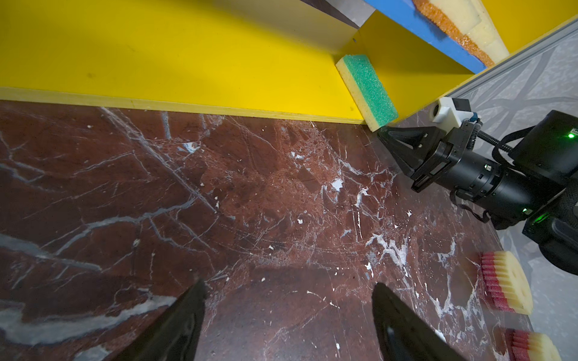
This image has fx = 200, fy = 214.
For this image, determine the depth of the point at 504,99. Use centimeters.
60.3cm
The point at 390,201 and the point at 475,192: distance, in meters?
0.101m
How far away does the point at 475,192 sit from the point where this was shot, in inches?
10.5in
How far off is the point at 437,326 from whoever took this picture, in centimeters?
28.0cm
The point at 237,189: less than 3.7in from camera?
no
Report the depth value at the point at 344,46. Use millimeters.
358mm
